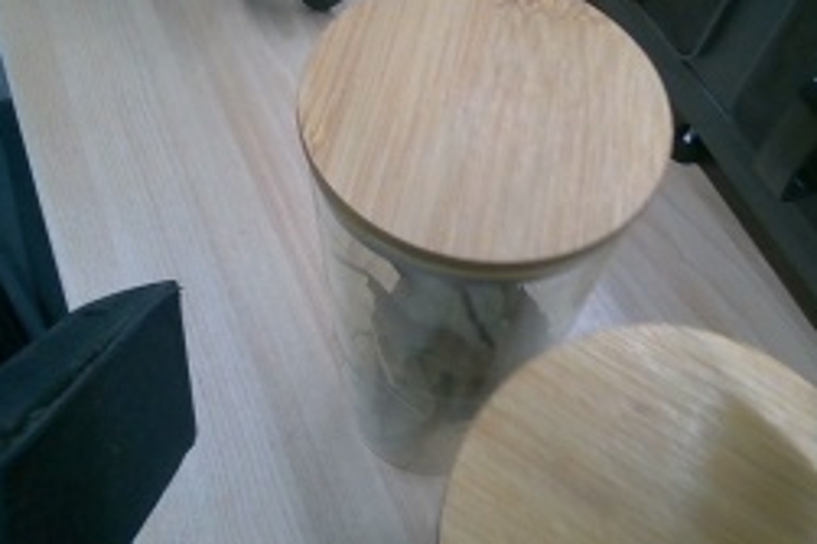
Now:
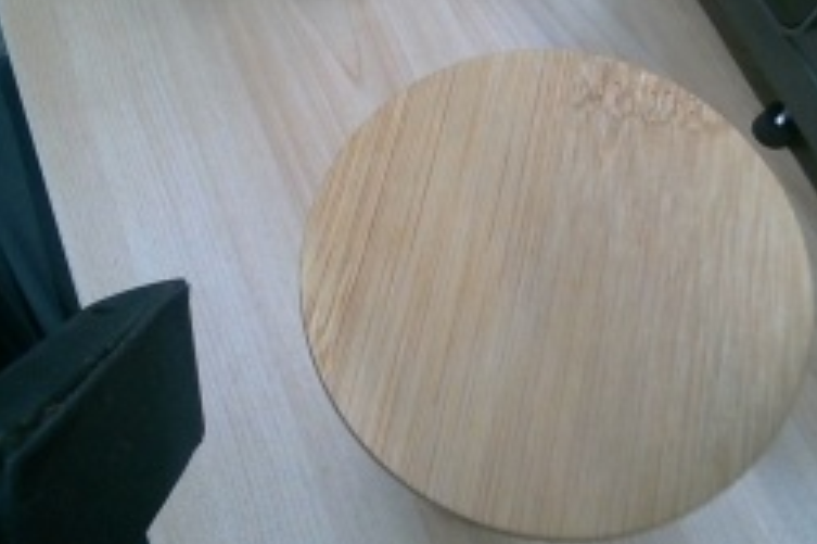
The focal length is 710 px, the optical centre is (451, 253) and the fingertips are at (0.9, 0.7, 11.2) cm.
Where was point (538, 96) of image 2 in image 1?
out of view
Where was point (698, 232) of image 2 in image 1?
[587, 81]
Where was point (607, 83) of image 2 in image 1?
out of view
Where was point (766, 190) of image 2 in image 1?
[635, 58]
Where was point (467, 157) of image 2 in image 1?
[419, 33]
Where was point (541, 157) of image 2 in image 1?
[474, 33]
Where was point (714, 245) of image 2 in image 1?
[599, 89]
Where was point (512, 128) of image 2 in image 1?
[452, 17]
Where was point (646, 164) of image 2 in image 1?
[549, 41]
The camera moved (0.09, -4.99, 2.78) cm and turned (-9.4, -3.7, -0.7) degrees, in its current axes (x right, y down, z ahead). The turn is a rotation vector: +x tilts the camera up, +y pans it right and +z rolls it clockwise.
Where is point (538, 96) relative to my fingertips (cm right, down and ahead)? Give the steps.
In image 1: out of view, so can't triangulate
Depth: about 10.2 cm
Right of the camera = (x - centre x) * depth / focal length = (538 - 451) * 10.2 / 710 = 1.2 cm
Down from the camera = (y - centre y) * depth / focal length = (96 - 253) * 10.2 / 710 = -2.3 cm
From the fingertips = (right, down, depth) - fingertips = (1.2, -2.3, 10.2) - (0.9, 0.7, 11.2) = (0.3, -3.0, -1.0) cm
Is that point where the fingertips would close? no
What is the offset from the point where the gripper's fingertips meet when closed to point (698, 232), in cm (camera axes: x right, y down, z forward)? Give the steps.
In image 1: (587, 81)
Lens distortion: small
Corrected for the turn = (587, 81) rotated by (9.4, 3.7, 0.7) degrees = (647, -50)
Parallax in y = -50 - 232 = -282 px
Pixels from centre = -50 - 253 = -303 px
Depth = (focal length * move down - pixels from centre * move ahead) / parallax = (710 * (-4.99) - (-303) * 2.78) / (-282) = (-3542.9 - (-842.34)) / (-282) = -2700.56 / (-282) = 9.6 cm
Right of the camera = (x - centre x) * depth / focal length = (698 - 451) * 9.6 / 710 = 3.3 cm
Down from the camera = (y - centre y) * depth / focal length = (232 - 253) * 9.6 / 710 = -0.3 cm
From the fingertips = (right, down, depth) - fingertips = (3.3, -0.3, 9.6) - (0.9, 0.7, 11.2) = (2.4, -1.0, -1.6) cm
Is that point where the fingertips would close? maybe
